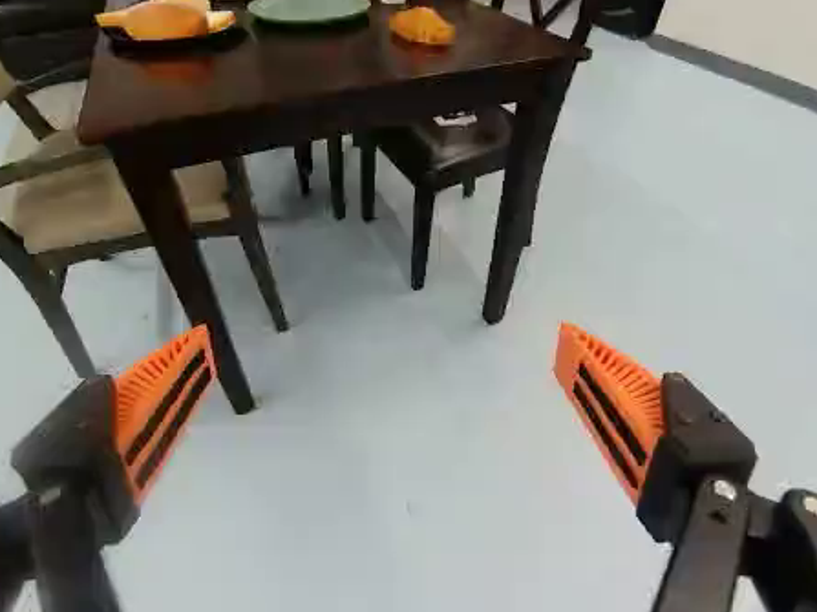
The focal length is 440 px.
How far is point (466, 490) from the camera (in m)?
0.860
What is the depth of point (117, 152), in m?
0.540
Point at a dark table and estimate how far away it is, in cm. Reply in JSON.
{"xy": [315, 75], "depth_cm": 65.4}
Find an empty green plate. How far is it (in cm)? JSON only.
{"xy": [309, 8], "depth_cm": 91.9}
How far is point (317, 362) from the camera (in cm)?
107.2
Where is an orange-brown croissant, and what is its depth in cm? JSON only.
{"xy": [423, 24], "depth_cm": 74.5}
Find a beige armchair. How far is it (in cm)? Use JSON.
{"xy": [59, 185], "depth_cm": 93.7}
